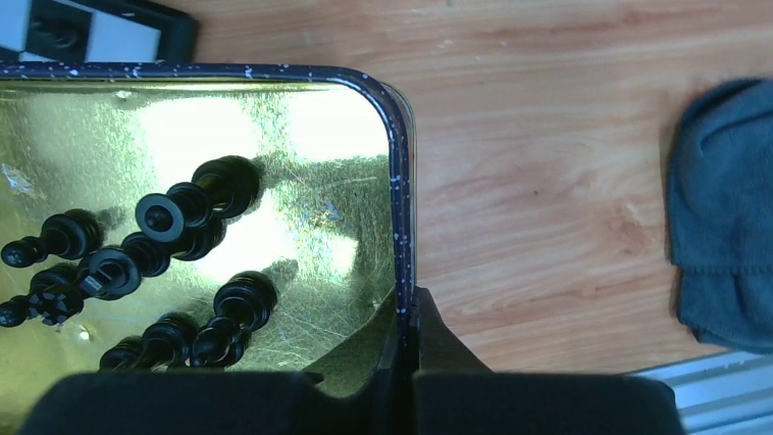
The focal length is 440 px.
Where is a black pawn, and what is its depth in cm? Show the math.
Pixel: (220, 193)
Edge pixels: (138, 222), (257, 175)
Span in the image = √((257 − 138)² + (222 − 175)²) = 128 px
True span ≈ 3.7 cm
Distance from the camera = focal length × true span ÷ span in the image = 440 × 3.7 ÷ 128 = 12.7 cm
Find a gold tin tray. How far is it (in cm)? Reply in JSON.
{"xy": [103, 140], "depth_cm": 13.6}
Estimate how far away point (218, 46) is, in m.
0.263
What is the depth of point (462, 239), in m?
0.305
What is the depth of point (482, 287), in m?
0.313
